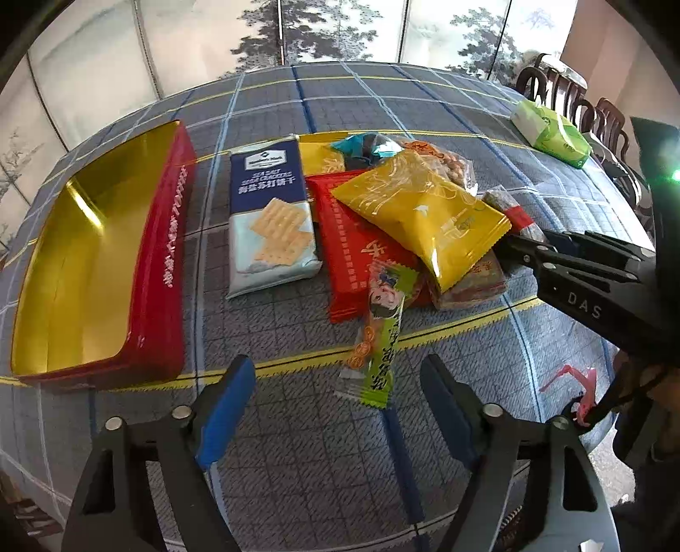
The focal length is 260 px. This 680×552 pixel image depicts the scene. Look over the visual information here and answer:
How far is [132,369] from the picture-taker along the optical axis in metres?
0.10

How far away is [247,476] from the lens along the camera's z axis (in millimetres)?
104

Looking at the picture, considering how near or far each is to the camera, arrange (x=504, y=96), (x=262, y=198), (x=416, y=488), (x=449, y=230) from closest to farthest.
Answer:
(x=416, y=488), (x=449, y=230), (x=262, y=198), (x=504, y=96)

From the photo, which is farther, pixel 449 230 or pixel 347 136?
pixel 347 136

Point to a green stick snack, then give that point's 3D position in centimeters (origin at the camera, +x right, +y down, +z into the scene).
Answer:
(378, 336), at (1.9, 2.3, 12.5)

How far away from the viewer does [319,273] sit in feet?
0.52

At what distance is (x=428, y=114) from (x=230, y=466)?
0.40m

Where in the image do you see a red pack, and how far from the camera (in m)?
[361,263], 0.148 m

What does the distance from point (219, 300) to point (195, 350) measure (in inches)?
1.37

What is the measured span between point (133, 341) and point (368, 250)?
133mm

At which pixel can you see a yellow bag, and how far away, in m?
(421, 212), 0.132 m

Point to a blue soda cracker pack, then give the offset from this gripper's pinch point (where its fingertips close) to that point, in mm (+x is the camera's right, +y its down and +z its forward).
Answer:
(272,217), offset (-40, -78, 21)

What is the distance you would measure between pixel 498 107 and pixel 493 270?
0.44 m

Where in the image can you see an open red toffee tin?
[98, 263]

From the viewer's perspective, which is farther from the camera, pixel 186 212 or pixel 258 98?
pixel 258 98

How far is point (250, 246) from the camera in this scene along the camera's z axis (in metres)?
0.15

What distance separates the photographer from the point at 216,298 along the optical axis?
15.0 centimetres

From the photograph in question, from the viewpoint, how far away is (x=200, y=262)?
16.2 cm

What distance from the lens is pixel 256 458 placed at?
0.357 ft

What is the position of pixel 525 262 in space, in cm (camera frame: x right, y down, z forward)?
(11.3, -1.6, 12.9)

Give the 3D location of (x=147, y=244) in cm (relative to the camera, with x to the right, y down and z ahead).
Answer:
(-10.3, -2.4, 11.2)

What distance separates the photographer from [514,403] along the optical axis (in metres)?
0.12
